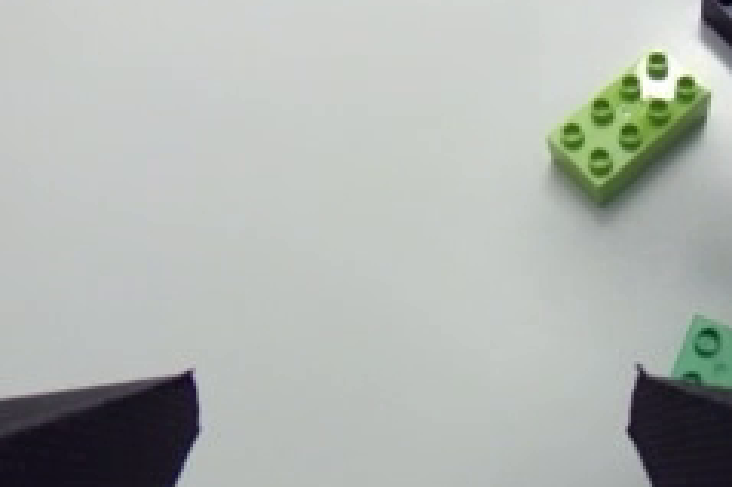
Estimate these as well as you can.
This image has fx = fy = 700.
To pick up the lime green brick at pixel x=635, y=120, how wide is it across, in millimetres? 34 mm
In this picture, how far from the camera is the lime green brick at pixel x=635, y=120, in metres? 0.258 m
